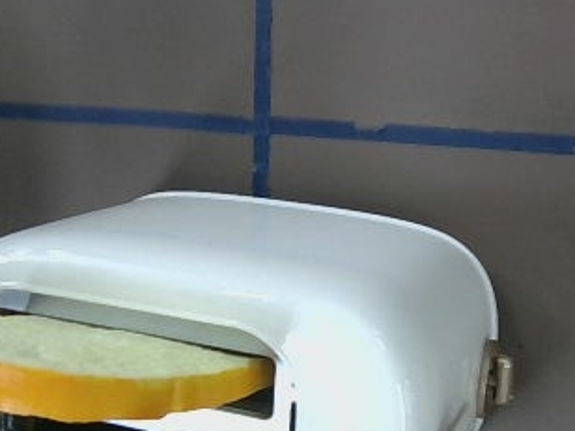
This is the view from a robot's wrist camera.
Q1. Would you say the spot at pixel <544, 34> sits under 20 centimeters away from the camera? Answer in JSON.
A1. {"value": false}

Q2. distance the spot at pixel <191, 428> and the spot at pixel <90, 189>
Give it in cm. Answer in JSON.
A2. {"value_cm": 23.1}

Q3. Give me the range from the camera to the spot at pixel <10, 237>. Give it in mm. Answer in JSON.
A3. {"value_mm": 386}

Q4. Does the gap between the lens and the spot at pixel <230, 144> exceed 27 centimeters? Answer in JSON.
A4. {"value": true}

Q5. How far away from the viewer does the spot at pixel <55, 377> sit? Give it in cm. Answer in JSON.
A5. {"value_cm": 27.0}

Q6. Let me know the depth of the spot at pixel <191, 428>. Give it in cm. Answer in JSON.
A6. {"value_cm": 34.9}

